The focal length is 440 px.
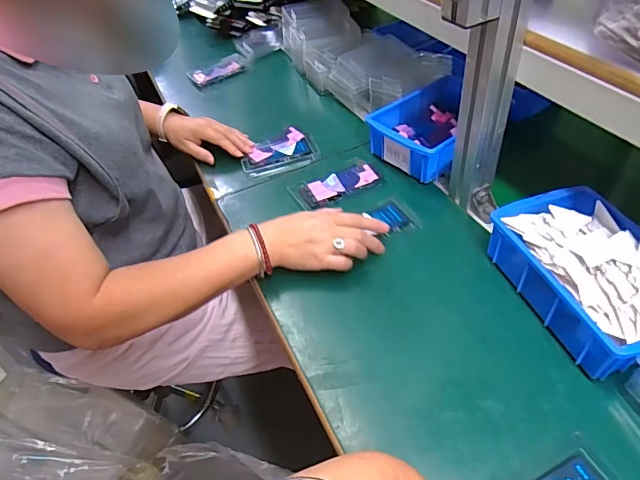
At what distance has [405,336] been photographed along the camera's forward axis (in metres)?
0.491

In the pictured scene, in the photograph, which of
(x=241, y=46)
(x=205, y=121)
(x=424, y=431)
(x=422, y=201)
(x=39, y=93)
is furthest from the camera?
(x=241, y=46)

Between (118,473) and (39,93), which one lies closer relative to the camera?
(39,93)

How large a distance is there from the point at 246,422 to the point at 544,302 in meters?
0.934

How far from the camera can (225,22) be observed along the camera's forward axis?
111.0cm

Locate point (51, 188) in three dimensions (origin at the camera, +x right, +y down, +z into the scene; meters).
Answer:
(-0.272, -0.052, 0.450)

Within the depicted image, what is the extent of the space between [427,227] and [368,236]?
94 millimetres

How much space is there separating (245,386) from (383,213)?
29.93 inches

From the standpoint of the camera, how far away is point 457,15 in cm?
42.6

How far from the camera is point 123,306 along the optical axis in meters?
0.474

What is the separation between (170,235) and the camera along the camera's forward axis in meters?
0.694

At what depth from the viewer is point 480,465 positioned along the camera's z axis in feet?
1.267

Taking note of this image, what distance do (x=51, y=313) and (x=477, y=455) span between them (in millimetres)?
433

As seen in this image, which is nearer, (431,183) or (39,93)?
(39,93)

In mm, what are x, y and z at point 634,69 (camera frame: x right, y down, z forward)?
(271, -147, 382)

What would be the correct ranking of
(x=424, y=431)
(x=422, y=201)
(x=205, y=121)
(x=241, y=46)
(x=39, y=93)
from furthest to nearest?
(x=241, y=46), (x=205, y=121), (x=422, y=201), (x=39, y=93), (x=424, y=431)

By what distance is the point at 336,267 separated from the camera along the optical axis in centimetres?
53.0

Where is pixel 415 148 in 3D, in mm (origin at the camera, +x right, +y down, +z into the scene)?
(136, -130, 628)

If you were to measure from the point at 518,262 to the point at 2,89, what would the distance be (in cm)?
54.5

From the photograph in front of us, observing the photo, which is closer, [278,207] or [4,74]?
[4,74]

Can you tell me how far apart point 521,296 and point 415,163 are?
0.237 m

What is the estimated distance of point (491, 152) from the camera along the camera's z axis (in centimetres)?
56.0

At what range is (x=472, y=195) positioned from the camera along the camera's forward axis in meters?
0.592
